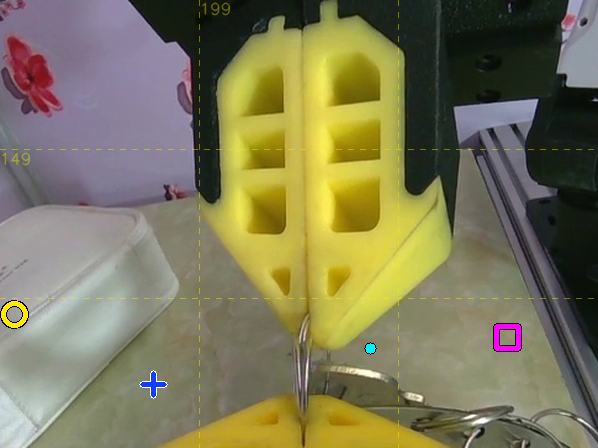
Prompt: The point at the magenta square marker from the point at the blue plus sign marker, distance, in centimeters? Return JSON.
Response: {"value_cm": 29.0}

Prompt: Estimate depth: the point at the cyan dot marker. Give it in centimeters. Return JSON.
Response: {"value_cm": 38.3}

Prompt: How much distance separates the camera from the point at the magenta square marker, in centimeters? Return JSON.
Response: {"value_cm": 35.9}

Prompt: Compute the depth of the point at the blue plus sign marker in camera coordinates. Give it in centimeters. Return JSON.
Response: {"value_cm": 41.0}

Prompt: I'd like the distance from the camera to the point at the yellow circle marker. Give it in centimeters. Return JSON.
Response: {"value_cm": 38.9}

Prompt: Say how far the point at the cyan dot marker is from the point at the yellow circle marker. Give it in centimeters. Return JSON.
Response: {"value_cm": 29.0}

